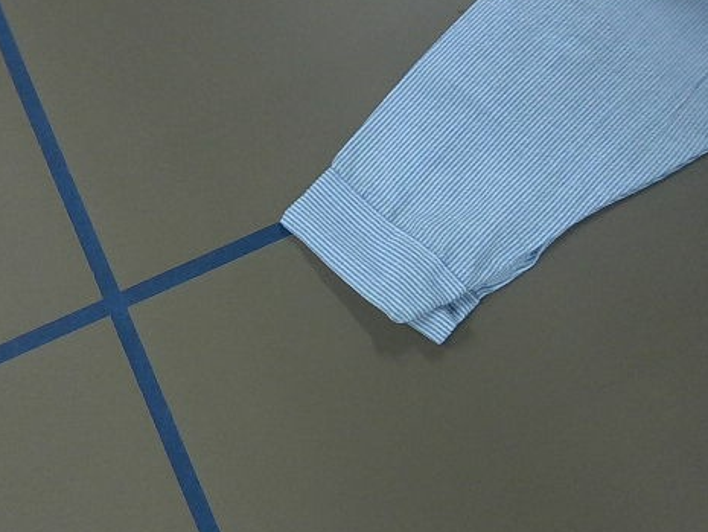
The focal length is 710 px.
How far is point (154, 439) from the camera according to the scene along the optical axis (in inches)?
14.85

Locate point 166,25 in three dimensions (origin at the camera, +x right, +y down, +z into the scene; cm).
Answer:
(-11.3, -14.6, 42.7)

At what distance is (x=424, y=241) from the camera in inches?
15.69

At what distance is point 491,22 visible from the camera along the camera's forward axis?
1.425 feet

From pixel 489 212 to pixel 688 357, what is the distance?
13.7cm

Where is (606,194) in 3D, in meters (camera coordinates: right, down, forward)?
(0.147, -0.042, 0.416)

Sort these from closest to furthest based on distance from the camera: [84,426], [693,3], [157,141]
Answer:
[84,426]
[157,141]
[693,3]

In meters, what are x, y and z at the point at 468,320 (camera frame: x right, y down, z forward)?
(0.064, 0.031, 0.400)

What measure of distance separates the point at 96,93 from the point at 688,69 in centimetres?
35.5

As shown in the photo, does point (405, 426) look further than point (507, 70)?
No

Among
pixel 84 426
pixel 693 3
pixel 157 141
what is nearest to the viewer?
pixel 84 426

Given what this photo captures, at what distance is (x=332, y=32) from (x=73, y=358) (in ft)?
0.80

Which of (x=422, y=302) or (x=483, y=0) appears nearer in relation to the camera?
(x=422, y=302)

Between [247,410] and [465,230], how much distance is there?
0.514 ft

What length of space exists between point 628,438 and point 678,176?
0.16 meters

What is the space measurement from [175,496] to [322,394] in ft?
0.31

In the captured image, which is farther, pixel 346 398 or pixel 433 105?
pixel 433 105

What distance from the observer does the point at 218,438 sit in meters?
0.38

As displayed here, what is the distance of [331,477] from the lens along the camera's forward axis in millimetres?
378

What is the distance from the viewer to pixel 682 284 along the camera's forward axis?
410mm

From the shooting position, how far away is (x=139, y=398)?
0.38 m

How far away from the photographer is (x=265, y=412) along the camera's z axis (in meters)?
0.38

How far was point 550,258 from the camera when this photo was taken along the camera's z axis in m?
0.41
